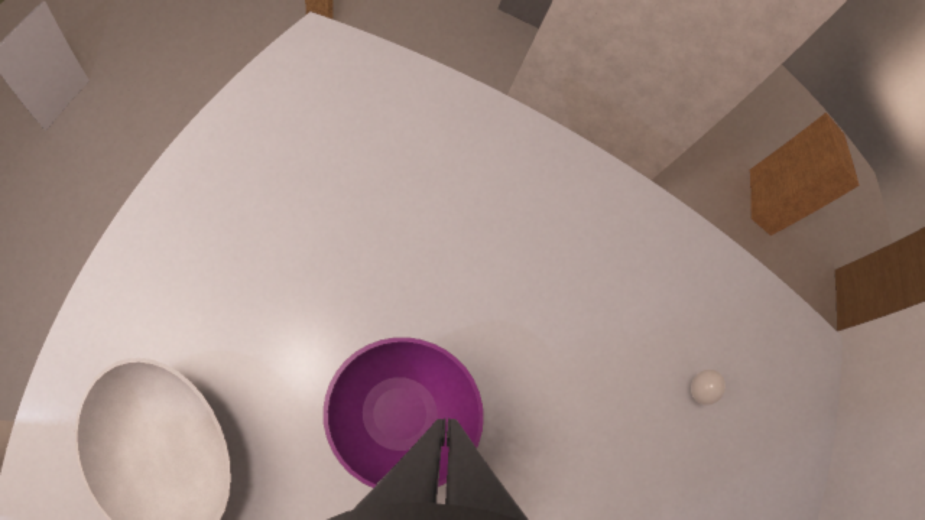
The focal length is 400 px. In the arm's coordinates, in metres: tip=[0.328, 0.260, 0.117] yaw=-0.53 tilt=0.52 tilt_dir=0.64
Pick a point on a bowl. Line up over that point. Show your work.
Bowl: pixel (396, 405)
Where the gripper would land: (414, 412)
Error right in the image ≈ -0.012 m
Error up in the image ≈ 0.005 m
Image right, in the arm's axes = (cos(yaw), sin(yaw)) = (cos(-0.53), sin(-0.53)) = (0.863, -0.506)
Image up, in the arm's axes = (-sin(yaw), cos(yaw)) = (0.506, 0.863)
Move = error right × image right + error up × image up = -0.012 × (0.863, -0.506) + 0.005 × (0.506, 0.863) = (-0.008, 0.010) m
New position = tip + move = (0.328, 0.260) + (-0.008, 0.010) = (0.320, 0.270) m
Distance to move = √((-0.008)² + 0.010²) = 0.013 m
Already lined up (within 0.02 m)? 0.013 < 0.02, so yes
